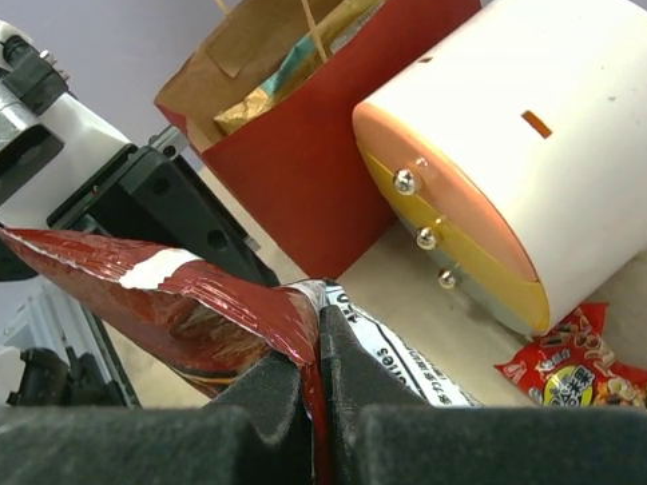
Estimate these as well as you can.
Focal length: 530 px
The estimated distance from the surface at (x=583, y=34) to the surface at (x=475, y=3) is twenty centimetres.
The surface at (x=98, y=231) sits twenty-one centimetres from the camera.
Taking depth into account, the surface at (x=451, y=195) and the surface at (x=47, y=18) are fifty-eight centimetres apart.
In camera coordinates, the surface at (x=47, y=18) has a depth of sixty-six centimetres.
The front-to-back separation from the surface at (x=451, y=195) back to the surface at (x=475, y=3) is sixteen centimetres.
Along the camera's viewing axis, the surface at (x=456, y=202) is thirty-six centimetres out.
